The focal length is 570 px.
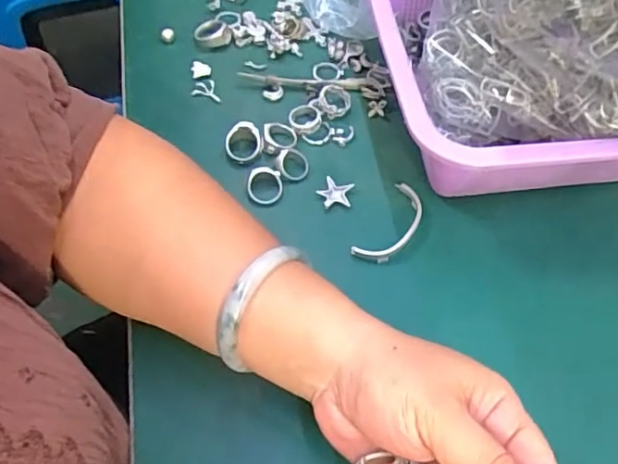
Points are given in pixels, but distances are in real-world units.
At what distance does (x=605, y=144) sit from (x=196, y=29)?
1.016ft

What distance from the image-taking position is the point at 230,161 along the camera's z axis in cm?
39.6

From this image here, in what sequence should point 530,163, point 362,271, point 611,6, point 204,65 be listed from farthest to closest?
1. point 204,65
2. point 362,271
3. point 530,163
4. point 611,6

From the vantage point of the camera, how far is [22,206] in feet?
0.861

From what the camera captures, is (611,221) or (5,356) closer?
(5,356)

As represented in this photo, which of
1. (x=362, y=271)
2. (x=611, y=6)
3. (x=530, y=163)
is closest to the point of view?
(x=611, y=6)

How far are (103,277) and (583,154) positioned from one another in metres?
0.267

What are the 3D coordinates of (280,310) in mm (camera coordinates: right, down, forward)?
(-13, 37, 268)

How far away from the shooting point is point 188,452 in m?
0.304

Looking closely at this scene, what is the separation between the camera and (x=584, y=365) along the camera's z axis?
0.338 meters

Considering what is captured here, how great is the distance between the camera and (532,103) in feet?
1.120

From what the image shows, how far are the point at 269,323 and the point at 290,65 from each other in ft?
0.812

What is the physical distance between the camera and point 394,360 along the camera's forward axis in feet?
0.788

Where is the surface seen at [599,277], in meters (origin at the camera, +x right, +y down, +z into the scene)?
(0.193, 0.030, 0.367)

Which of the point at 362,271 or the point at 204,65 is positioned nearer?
the point at 362,271

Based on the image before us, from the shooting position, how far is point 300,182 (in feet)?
1.283

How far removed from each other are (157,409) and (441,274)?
0.187 metres

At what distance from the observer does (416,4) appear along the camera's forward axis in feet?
1.450

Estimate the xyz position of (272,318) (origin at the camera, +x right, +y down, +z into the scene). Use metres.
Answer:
(-0.017, 0.040, 0.269)

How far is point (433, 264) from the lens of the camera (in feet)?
1.209

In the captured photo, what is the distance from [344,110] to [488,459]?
278mm

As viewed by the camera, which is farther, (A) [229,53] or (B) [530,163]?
(A) [229,53]

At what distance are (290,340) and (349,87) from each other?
23.5 cm
